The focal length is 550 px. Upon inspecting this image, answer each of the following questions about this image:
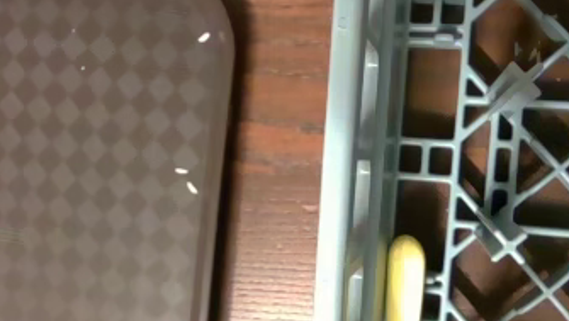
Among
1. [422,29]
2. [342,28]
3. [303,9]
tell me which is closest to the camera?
[342,28]

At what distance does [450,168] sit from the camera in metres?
0.247

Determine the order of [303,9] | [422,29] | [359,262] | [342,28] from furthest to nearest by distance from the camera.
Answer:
[303,9], [422,29], [359,262], [342,28]

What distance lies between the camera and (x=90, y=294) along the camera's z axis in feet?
1.020

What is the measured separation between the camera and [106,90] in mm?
309

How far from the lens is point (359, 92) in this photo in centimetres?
17.5

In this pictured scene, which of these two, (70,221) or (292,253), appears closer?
(292,253)

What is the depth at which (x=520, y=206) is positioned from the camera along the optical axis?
23.9 centimetres

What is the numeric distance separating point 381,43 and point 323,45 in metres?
0.071

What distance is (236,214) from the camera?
29.0 centimetres

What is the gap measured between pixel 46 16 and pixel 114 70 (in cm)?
5.0

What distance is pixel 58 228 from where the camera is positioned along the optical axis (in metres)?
0.317

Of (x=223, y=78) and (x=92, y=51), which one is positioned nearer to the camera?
(x=223, y=78)

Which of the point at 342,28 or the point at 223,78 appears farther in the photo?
the point at 223,78

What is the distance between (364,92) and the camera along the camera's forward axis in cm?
18.5

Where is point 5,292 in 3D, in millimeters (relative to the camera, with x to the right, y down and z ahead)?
(-157, 76, 326)

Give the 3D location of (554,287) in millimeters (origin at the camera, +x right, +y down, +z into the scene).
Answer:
(115, 54, 220)

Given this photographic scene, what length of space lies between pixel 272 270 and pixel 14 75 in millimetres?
180

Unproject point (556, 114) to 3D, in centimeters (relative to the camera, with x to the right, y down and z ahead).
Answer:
(12.1, -2.1, 23.5)

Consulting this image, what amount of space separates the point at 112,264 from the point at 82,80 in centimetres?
10.0

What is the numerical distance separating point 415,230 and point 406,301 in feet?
0.122

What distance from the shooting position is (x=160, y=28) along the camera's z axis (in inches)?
11.79

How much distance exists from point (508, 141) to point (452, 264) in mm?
60
